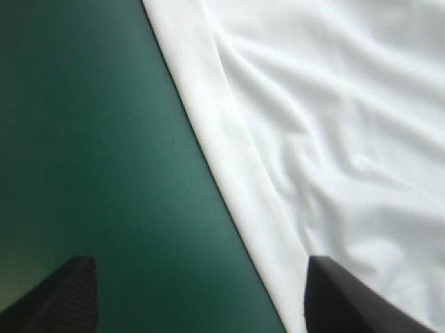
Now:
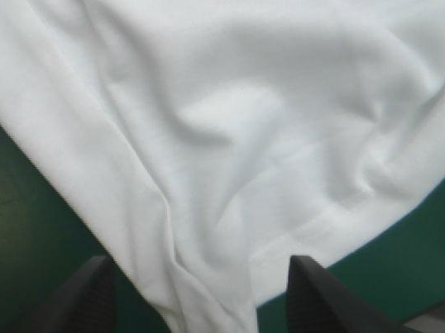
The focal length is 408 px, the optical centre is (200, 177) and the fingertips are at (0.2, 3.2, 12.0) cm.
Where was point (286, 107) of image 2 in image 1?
[405, 258]
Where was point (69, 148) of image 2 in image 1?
[277, 260]
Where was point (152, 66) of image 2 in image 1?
[334, 222]
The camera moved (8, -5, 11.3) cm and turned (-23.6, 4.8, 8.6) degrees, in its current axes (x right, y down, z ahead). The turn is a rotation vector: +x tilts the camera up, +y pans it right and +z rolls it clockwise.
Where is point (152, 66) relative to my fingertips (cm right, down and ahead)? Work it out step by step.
In image 1: (334, 222)
Lens distortion: small
Without the rotation = (334, 222) rotated by (23.6, -4.8, -8.6) degrees = (295, 32)
Shift in x = 295 - 152 = 143 px
Pixels from centre = 295 - 200 = 95 px
Depth = (focal length · move right - pixels from centre · move ahead) / shift = (408 · 8 - 95 · 11.3) / 143 = (3264 - 1073.5) / 143 = 2190.5 / 143 = 15.3 cm
Right of the camera = (x - centre x) · depth / focal length = (152 - 200) · 15.3 / 408 = -1.8 cm
Down from the camera = (y - centre y) · depth / focal length = (66 - 177) · 15.3 / 408 = -4.2 cm
Offset = (right, down, depth) - fingertips = (-1.8, -4.2, 15.3) - (0.2, 3.2, 12.0) = (-2.0, -7.4, 3.3) cm
Would closing now pinch that exact spot? no
